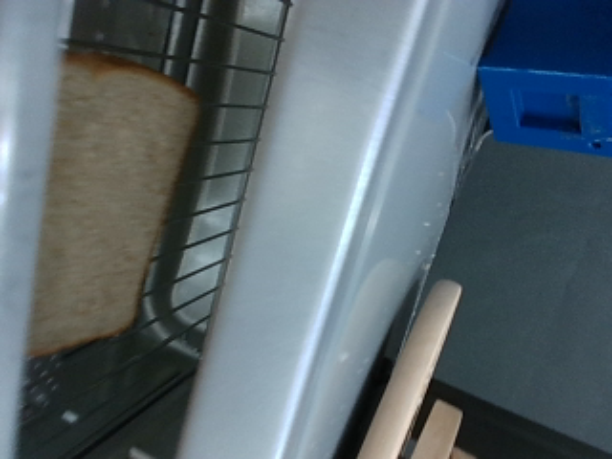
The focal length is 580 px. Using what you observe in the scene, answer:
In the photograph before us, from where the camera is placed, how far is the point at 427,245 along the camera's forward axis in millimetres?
241

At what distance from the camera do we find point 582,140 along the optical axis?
194mm

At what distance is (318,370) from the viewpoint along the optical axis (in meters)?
0.133

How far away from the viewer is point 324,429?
160 millimetres

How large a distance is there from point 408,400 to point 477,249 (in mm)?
263

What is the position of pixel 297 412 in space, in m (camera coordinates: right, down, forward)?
(-0.004, 0.042, 0.133)

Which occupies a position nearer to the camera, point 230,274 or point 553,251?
point 230,274

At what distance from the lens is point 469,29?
0.497 feet

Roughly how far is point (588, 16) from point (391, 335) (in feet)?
0.430

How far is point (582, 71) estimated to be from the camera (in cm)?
16.7

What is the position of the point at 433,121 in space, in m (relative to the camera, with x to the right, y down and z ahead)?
(0.030, -0.027, 0.151)

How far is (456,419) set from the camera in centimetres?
24.5

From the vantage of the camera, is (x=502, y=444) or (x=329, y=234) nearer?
(x=329, y=234)

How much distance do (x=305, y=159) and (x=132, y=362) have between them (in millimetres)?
263

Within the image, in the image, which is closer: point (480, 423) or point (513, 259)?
point (480, 423)

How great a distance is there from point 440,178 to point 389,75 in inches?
3.78

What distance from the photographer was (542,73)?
17.4 centimetres

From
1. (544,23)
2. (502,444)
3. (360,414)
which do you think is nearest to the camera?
(544,23)

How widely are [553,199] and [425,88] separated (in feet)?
1.049

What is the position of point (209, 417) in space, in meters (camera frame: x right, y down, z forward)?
(-0.024, 0.043, 0.133)

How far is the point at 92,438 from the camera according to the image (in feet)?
0.925

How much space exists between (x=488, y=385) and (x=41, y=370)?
32.2 centimetres

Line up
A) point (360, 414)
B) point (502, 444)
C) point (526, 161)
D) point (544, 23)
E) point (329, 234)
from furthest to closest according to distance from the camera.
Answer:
point (526, 161) → point (502, 444) → point (360, 414) → point (544, 23) → point (329, 234)
